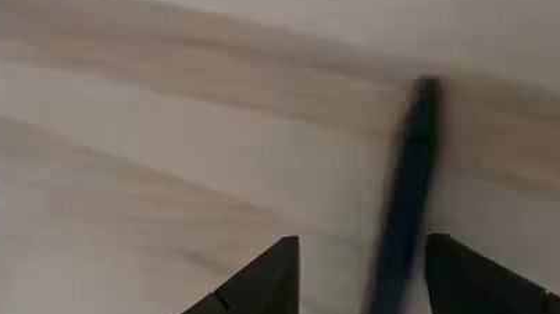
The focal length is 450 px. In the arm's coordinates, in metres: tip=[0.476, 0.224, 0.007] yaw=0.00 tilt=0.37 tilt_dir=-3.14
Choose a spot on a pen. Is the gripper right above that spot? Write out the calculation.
Pen: at (393, 299)
Where the gripper would land: (372, 233)
Gap right in the image ≈ 0.007 m
Gap up in the image ≈ -0.017 m
Image right, in the arm's axes = (cos(yaw), sin(yaw)) = (cos(0.00), sin(0.00)) = (1.000, 0.000)
Image up, in the arm's axes = (-sin(yaw), cos(yaw)) = (0.000, 1.000)
Move = gap right × image right + gap up × image up = 0.007 × (1.000, 0.000) + (-0.017) × (0.000, 1.000) = (0.007, -0.017) m
New position = tip + move = (0.476, 0.224) + (0.007, -0.017) = (0.483, 0.207) m
Distance to move = √(0.007² + (-0.017)²) = 0.018 m
Lined up (within 0.02 m)? 0.018 < 0.02, so yes
